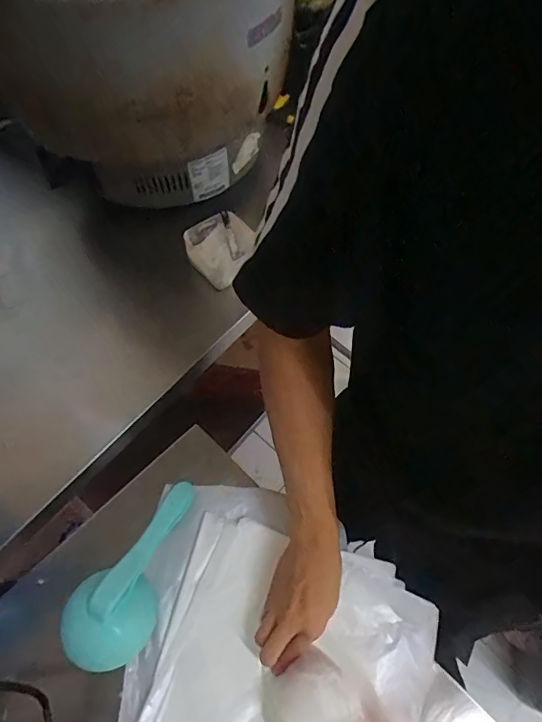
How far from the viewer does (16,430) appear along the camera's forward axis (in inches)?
34.99

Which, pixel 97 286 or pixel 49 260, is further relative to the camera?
pixel 49 260

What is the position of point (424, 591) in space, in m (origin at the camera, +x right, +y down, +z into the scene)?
(0.177, 0.264, 0.516)

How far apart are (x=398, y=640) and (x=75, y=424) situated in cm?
75.2

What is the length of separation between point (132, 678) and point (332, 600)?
0.750 feet

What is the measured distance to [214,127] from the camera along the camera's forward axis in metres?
0.625

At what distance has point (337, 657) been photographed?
0.480 m

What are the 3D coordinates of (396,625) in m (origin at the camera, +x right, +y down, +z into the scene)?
(0.139, 0.292, 0.497)

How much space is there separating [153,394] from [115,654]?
61.0 cm

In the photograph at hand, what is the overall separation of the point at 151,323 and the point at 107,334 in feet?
0.293

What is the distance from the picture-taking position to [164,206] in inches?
29.79

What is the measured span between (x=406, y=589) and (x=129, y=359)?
0.688 m

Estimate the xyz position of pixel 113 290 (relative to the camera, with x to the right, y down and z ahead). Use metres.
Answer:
(-0.300, -0.134, 0.860)

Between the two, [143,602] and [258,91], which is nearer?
[143,602]

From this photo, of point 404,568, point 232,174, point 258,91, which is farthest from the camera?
point 232,174

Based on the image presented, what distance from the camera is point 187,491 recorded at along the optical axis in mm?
558

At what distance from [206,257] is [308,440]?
14.65 inches

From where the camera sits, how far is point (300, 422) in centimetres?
45.5

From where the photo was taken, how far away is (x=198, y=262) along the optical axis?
2.313 feet

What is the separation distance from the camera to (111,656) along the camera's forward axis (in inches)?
18.48

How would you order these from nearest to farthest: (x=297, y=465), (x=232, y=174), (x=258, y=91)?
(x=297, y=465) → (x=258, y=91) → (x=232, y=174)

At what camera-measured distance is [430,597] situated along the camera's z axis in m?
0.514

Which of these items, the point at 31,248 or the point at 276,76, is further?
the point at 31,248
